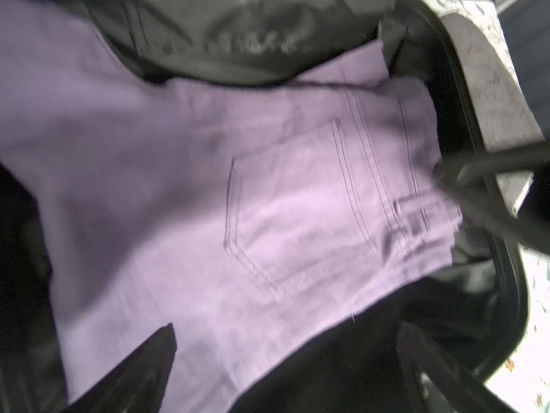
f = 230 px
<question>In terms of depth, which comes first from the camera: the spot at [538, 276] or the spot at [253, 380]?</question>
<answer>The spot at [253, 380]</answer>
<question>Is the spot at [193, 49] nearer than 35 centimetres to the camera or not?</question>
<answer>Yep</answer>
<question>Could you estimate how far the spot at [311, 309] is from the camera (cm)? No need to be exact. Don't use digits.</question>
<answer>Twenty centimetres</answer>
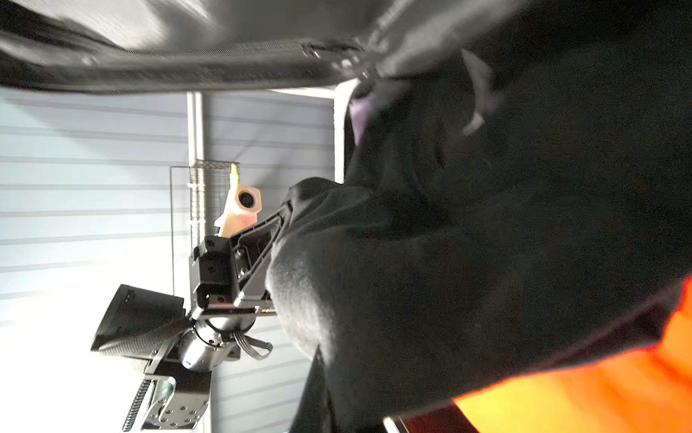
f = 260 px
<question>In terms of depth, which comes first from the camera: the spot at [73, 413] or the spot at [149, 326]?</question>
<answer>The spot at [149, 326]</answer>
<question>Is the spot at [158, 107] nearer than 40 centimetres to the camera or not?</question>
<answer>Nope</answer>
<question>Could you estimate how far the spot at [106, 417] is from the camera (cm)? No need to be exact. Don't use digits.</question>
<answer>Sixty-four centimetres</answer>
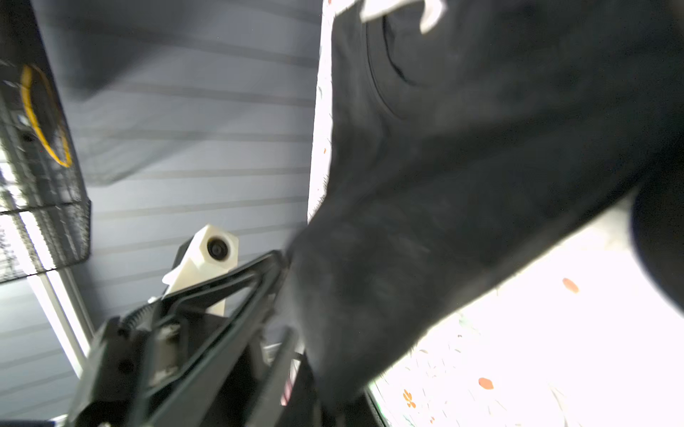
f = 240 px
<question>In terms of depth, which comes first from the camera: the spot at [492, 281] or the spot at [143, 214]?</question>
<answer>The spot at [492, 281]</answer>
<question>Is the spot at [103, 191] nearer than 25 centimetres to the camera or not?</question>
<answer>Nope</answer>
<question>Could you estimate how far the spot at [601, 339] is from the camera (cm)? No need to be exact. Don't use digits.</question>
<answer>Eleven centimetres</answer>
